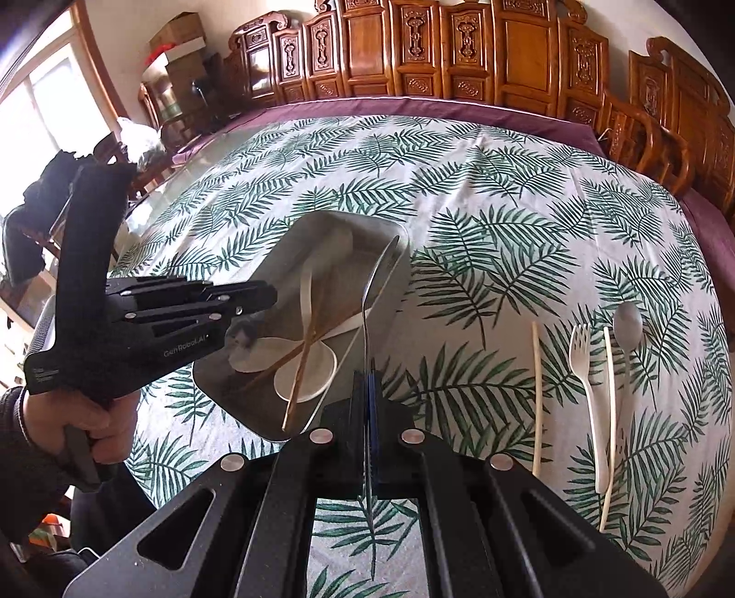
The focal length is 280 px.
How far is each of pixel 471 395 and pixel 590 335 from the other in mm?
140

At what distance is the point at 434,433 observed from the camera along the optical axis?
0.20 m

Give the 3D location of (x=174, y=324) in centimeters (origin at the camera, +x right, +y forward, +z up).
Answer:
(-9.9, 12.2, -0.7)

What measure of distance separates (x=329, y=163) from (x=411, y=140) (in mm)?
160

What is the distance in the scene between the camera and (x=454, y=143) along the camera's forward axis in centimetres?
43.2

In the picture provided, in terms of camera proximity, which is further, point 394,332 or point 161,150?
point 161,150

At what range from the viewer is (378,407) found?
9.5cm

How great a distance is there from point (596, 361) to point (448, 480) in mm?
235

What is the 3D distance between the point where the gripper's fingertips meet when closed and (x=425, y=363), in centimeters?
11.3

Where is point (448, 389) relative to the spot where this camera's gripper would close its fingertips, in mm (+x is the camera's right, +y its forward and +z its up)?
(65, 85, -27)

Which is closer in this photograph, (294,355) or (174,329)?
(174,329)

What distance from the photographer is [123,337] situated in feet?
0.30

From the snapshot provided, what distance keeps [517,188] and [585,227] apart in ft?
0.37

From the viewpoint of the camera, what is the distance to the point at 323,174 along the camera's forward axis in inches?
16.90

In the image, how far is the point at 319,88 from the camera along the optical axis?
1.11m

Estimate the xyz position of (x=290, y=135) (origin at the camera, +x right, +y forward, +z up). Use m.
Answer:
(-0.186, 0.584, 0.432)

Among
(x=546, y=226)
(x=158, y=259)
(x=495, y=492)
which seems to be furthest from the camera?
(x=158, y=259)

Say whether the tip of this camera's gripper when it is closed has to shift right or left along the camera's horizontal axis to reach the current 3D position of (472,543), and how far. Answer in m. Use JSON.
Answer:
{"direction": "right", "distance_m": 0.021}

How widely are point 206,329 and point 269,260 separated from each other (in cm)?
13.9

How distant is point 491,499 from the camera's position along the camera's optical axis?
0.06 m

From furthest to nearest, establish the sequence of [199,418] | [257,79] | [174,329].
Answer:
1. [257,79]
2. [199,418]
3. [174,329]

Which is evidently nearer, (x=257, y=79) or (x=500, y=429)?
(x=500, y=429)

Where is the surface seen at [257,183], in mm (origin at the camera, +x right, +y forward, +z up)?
(-202, 462, 237)

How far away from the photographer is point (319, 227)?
289 millimetres

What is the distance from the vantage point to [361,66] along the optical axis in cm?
95.4

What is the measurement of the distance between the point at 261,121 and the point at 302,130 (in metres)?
0.81

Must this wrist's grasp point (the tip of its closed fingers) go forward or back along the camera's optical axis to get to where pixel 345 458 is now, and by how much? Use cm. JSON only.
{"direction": "back", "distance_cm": 5.6}
